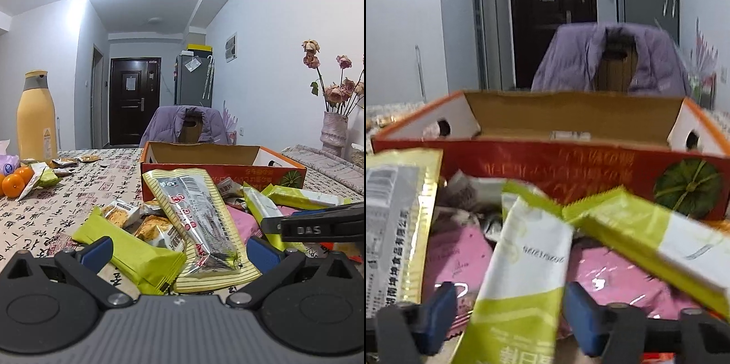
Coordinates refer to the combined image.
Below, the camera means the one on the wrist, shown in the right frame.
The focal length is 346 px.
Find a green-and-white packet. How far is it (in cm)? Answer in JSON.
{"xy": [524, 271], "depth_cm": 18.3}
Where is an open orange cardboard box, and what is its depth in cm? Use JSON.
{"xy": [548, 163], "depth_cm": 27.0}
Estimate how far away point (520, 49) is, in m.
4.50
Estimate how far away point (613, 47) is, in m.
1.13
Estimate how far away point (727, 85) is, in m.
1.53
